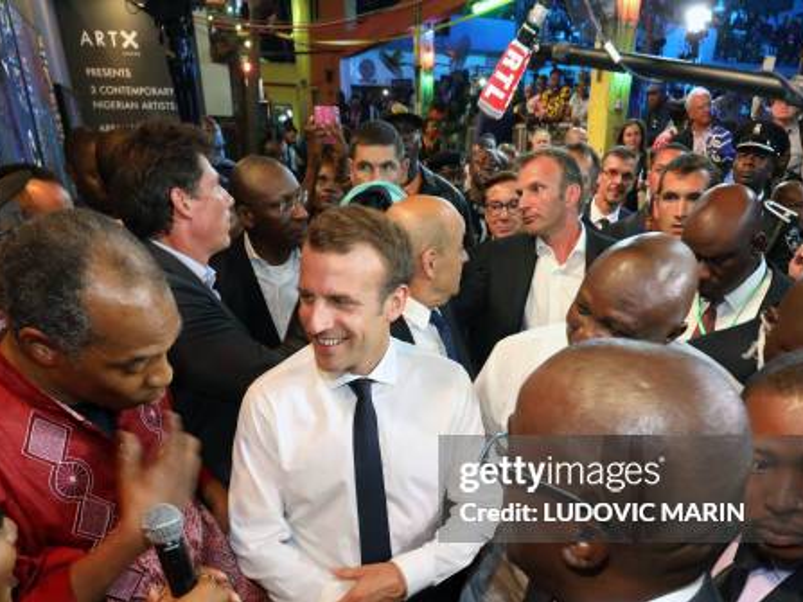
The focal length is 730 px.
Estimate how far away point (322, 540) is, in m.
1.22
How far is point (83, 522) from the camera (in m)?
1.03
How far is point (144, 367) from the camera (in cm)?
103.0
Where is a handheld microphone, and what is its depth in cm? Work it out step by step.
Location: (171, 547)
Edge pixels: (157, 505), (185, 593)
Apparent size = √((185 - 157)² + (593 - 505)²) = 92 px
Physical size ≈ 11.0 cm
Distance = focal length × physical size / apparent size = 730 × 11.0 / 92 = 87.3 cm
